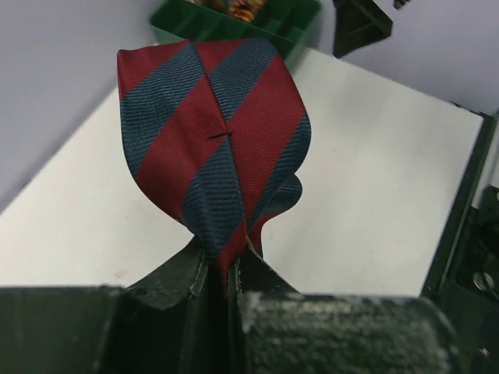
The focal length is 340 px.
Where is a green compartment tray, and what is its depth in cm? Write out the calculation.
Position in the image: (182, 21)
Opposite edges: (155, 34), (314, 34)
Apparent size = 314 − 155 = 159 px
Real size ≈ 33.2 cm
Depth = focal length × real size / apparent size = 340 × 33.2 / 159 = 71.0 cm
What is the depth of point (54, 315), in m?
0.03
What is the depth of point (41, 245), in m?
0.59
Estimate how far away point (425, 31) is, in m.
0.64
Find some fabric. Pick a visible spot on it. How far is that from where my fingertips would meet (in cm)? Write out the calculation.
Where the fingertips would meet: at (225, 229), depth ≈ 14.9 cm
Fabric: at (217, 121), depth ≈ 11.2 cm
Ahead = object depth − fingertip depth = 11.2 − 14.9 = -3.7 cm
Right of the fingertips ≈ -0.1 cm
Down from the fingertips ≈ -4.0 cm
Distance = √(ahead² + right² + down²) = √((-3.7)² + (-0.1)² + (-4.0)²) = 5.4 cm
